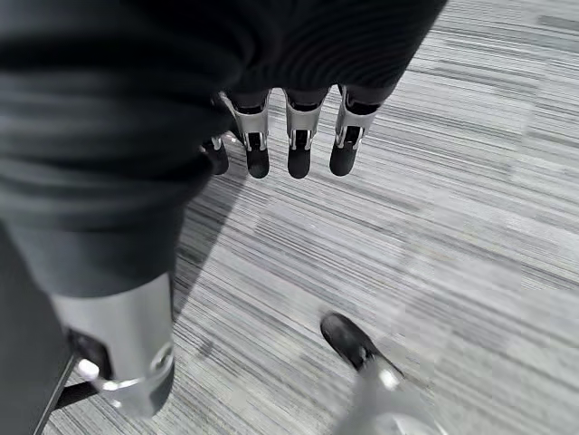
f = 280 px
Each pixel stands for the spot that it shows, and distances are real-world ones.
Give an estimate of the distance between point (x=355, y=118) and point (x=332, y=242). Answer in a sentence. Point (x=332, y=242) lies at a distance from point (x=355, y=118) of about 534 millimeters.
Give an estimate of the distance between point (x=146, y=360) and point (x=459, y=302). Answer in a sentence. Point (x=459, y=302) lies at a distance from point (x=146, y=360) of about 630 millimeters.
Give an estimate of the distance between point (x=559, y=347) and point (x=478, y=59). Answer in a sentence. Point (x=478, y=59) lies at a distance from point (x=559, y=347) of about 621 millimeters.
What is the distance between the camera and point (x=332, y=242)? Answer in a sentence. Looking through the camera, point (x=332, y=242) is about 649 millimeters away.
